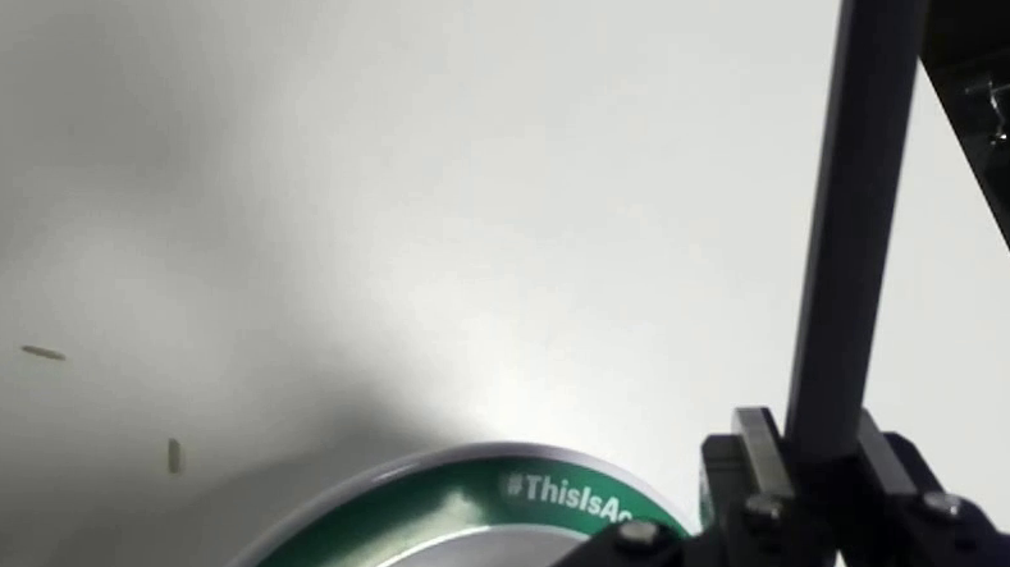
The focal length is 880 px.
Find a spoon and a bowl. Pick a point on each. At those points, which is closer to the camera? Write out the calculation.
Spoon: at (867, 168), depth ≈ 13.1 cm
Bowl: at (365, 551), depth ≈ 18.3 cm
Depths: 13.1 < 18.3
Answer: spoon
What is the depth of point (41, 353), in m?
0.191
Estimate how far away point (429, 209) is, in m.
0.244
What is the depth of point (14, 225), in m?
0.189
